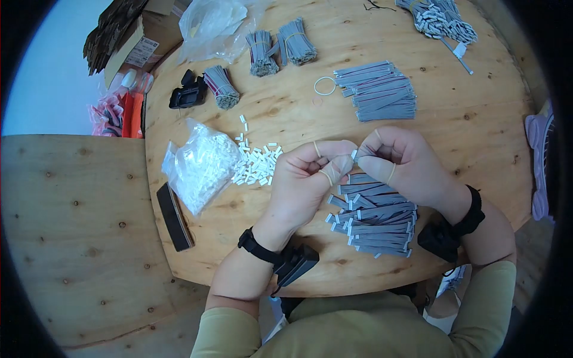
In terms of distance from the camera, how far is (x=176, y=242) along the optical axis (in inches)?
14.67

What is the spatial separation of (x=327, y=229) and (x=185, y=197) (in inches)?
10.15

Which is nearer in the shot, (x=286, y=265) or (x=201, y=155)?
(x=286, y=265)

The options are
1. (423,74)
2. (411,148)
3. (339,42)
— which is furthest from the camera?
(339,42)

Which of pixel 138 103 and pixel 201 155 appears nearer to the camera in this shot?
pixel 201 155

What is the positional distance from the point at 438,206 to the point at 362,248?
127 millimetres

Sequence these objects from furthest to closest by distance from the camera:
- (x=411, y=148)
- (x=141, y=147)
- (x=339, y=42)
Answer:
1. (x=141, y=147)
2. (x=339, y=42)
3. (x=411, y=148)

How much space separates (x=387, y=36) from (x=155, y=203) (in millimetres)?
669

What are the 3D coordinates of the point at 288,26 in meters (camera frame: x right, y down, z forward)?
(0.014, -0.243, 0.230)

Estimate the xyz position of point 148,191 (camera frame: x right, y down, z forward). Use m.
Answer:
(-0.392, 0.051, 0.442)

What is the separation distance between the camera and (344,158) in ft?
0.592

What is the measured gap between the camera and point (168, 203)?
14.60 inches

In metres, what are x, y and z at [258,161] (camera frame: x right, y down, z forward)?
(-0.033, -0.019, 0.286)

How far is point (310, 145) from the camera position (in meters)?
0.190

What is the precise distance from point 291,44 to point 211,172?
24.4 cm

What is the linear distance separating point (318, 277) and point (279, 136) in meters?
0.234

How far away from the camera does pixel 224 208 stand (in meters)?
0.324

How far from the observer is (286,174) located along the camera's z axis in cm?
19.2

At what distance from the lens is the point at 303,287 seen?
266mm

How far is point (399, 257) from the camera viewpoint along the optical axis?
8.09 inches

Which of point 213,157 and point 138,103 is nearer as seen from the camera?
point 213,157

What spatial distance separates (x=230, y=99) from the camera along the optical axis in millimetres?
290

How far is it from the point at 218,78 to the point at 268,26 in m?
0.155
